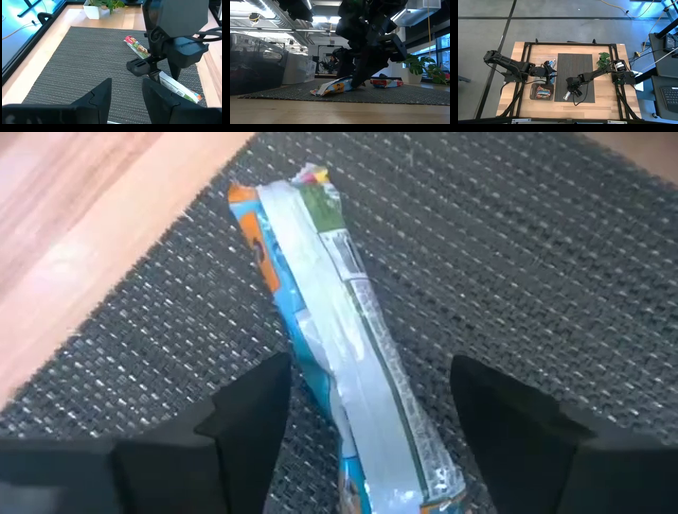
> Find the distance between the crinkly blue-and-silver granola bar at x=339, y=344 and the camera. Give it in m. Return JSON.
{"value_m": 0.094}
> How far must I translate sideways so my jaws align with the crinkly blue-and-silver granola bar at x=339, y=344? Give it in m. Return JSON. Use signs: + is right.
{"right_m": -0.010}
